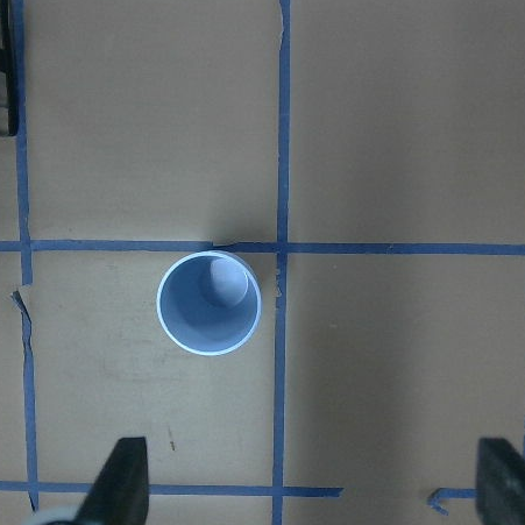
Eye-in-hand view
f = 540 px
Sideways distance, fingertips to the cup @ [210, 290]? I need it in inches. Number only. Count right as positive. -2.7
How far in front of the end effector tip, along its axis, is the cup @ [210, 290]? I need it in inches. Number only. 13.7
